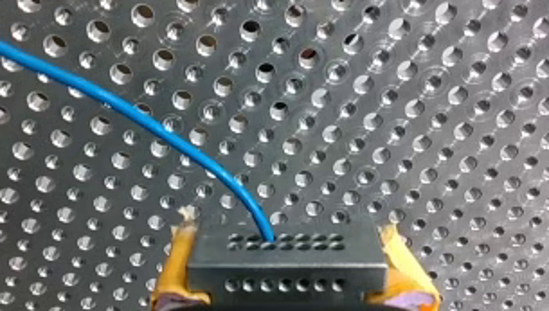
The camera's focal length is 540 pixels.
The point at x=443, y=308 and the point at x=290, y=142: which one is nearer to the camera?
The point at x=290, y=142
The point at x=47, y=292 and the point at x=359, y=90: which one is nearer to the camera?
The point at x=359, y=90
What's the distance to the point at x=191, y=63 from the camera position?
23.7 centimeters
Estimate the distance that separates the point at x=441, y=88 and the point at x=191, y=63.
11.4 centimeters
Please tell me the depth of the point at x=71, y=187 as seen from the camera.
26.7 centimeters
